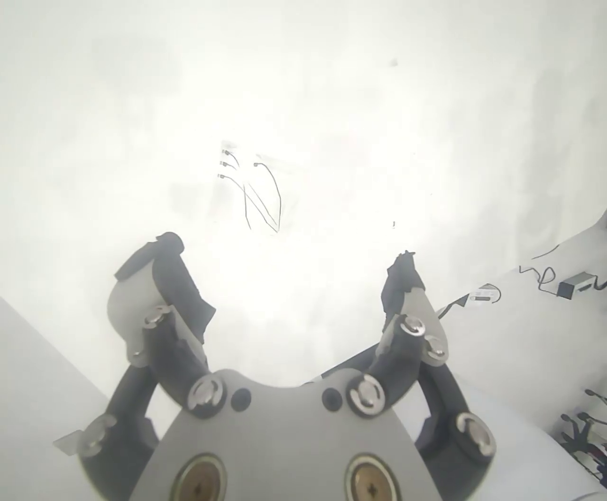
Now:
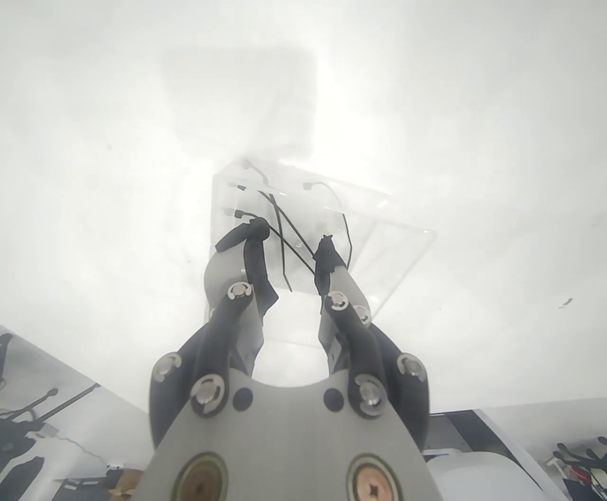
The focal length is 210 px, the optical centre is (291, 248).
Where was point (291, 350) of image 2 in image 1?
[258, 293]
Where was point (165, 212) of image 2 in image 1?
[173, 192]
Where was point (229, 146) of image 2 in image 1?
[208, 155]
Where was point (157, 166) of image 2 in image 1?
[171, 166]
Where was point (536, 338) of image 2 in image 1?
[395, 253]
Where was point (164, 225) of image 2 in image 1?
[171, 200]
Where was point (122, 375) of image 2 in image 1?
[114, 359]
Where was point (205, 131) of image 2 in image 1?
[197, 148]
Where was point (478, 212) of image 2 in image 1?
[328, 178]
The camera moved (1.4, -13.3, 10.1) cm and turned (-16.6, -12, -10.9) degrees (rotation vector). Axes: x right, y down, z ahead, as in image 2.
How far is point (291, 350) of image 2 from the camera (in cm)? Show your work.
In image 1: (258, 293)
Lens distortion: small
Without the rotation = (258, 293) rotated by (16.6, 12, 10.9) degrees = (301, 229)
Parallax in y = 229 - 350 = -121 px
Pixels from centre = 229 - 248 = -19 px
Depth = (focal length * move down - pixels from centre * move ahead) / parallax = (210 * (-13.3) - (-19) * 10.1) / (-121) = (-2793 - (-191.9)) / (-121) = -2601.1 / (-121) = 21.5 cm
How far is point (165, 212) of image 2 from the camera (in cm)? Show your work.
In image 1: (173, 192)
Lens distortion: small
Without the rotation = (173, 192) rotated by (16.6, 12, 10.9) degrees = (232, 109)
Parallax in y = 109 - 212 = -103 px
Pixels from centre = 109 - 248 = -139 px
Depth = (focal length * move down - pixels from centre * move ahead) / parallax = (210 * (-13.3) - (-139) * 10.1) / (-103) = (-2793 - (-1403.9)) / (-103) = -1389.1 / (-103) = 13.5 cm
